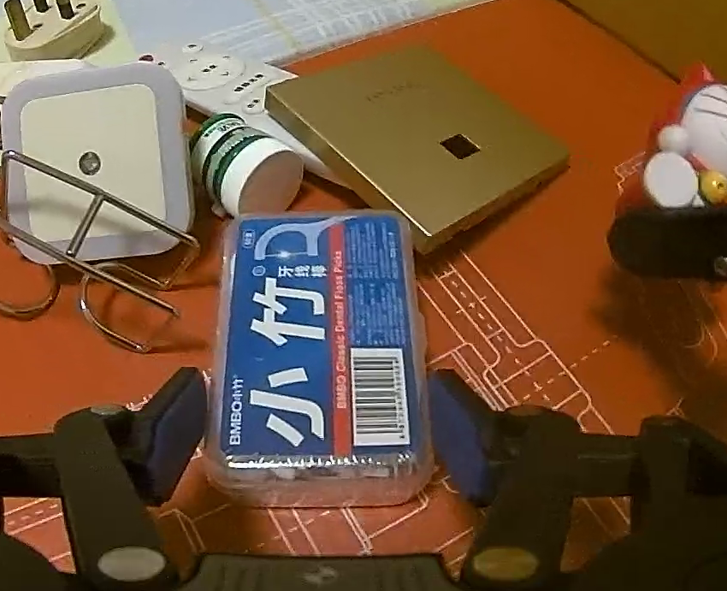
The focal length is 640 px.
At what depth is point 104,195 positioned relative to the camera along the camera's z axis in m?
0.184

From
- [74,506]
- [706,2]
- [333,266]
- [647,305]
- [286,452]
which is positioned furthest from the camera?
[706,2]

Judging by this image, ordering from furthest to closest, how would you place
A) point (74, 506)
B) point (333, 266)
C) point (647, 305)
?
point (647, 305)
point (333, 266)
point (74, 506)

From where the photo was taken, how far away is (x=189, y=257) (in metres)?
0.204

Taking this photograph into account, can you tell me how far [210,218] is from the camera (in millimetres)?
232

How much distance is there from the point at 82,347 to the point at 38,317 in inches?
0.90

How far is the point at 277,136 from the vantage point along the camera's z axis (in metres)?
0.234

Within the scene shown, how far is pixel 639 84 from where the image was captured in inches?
11.30

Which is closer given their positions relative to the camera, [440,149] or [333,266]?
[333,266]

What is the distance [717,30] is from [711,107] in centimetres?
12.4

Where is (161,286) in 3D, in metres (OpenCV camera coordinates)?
(-0.069, -0.003, 0.213)

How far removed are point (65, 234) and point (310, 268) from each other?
0.088m

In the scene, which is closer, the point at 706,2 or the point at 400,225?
the point at 400,225

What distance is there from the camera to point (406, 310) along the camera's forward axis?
174 mm

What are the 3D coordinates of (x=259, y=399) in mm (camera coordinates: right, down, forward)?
(-26, 26, 158)

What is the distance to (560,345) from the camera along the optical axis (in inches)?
8.08

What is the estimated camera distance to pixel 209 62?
0.267m

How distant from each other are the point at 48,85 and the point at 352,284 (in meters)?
0.125

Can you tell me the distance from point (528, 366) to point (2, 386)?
0.572 feet

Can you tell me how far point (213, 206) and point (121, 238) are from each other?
0.037 meters

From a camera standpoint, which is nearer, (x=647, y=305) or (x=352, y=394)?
(x=352, y=394)

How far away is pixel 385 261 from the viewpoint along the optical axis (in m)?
0.183

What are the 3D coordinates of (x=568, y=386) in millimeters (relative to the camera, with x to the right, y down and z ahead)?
(66, 30, 197)
